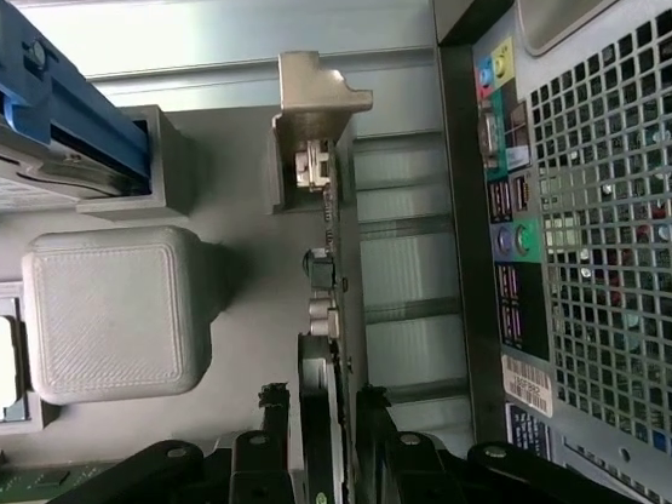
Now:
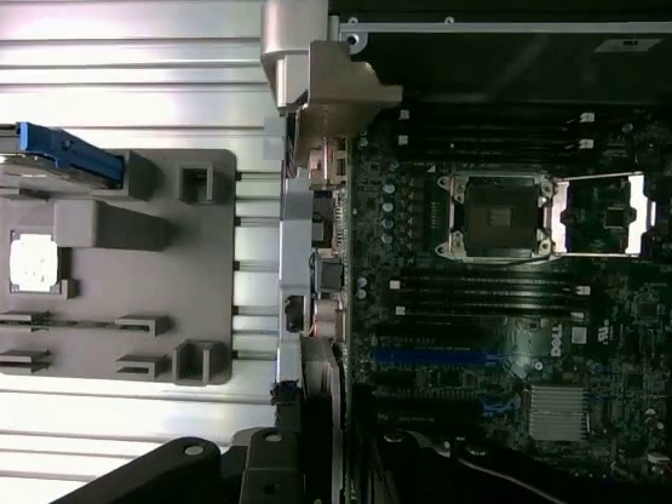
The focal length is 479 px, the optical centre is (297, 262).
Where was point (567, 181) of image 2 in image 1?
out of view
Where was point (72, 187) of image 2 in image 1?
[36, 197]
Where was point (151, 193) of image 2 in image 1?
[196, 199]
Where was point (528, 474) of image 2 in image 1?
on the gripper
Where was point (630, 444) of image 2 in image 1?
out of view
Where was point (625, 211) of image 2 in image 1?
out of view
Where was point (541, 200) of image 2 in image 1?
out of view
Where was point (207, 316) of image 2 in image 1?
hidden
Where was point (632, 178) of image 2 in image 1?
out of view
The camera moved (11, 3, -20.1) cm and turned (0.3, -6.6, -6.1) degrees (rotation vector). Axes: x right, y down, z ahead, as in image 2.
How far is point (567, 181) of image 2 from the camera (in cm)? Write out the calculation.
Match in image 1: out of view, so can't triangulate
Depth by eye ≈ 36.9 cm
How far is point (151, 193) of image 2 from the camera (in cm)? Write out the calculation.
Match in image 1: (196, 199)
Lens distortion: small
With the camera's turn undone = (196, 199) rotated by (-0.3, 6.6, 6.1) degrees = (259, 195)
Parallax in x = 259 − 151 = 108 px
Pixels from centre = 259 − 297 = -38 px
Depth = (focal length × move right − pixels from centre × move ahead) / parallax = (479 × 11 − (-38) × (-20.1)) / 108 = (5269 − 763.8) / 108 = 4505.2 / 108 = 41.7 cm
